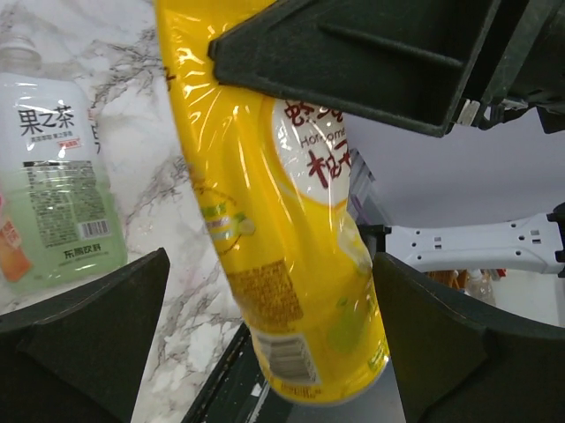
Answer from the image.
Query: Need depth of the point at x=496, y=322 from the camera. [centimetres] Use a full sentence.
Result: The point at x=496, y=322 sits 7.5 cm from the camera.
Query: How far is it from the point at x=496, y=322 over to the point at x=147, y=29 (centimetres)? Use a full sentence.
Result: The point at x=496, y=322 and the point at x=147, y=29 are 51.4 cm apart.
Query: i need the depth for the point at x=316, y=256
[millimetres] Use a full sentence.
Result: Along the camera's viewing axis, the point at x=316, y=256 is 124 mm out.
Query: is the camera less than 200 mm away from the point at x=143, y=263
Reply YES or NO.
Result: YES.
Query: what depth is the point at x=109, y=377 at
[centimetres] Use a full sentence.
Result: The point at x=109, y=377 lies at roughly 9.7 cm from the camera.
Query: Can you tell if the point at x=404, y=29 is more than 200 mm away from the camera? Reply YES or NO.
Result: NO.
